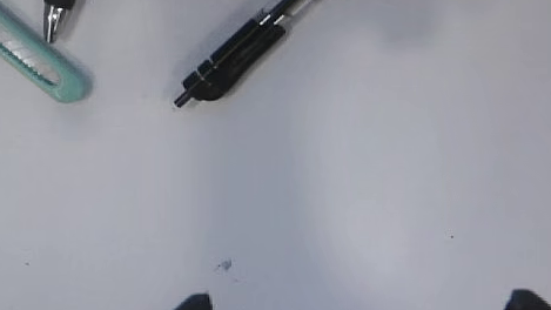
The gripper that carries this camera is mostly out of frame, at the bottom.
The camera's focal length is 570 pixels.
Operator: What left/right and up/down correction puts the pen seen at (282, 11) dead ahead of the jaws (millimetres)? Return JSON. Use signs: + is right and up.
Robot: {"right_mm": -28, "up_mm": 40}
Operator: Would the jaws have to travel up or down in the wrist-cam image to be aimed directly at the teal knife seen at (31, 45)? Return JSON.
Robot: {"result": "up"}
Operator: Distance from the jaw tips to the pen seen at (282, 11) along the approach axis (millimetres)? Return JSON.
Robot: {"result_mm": 157}
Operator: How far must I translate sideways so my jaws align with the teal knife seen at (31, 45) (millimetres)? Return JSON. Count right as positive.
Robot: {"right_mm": -136}
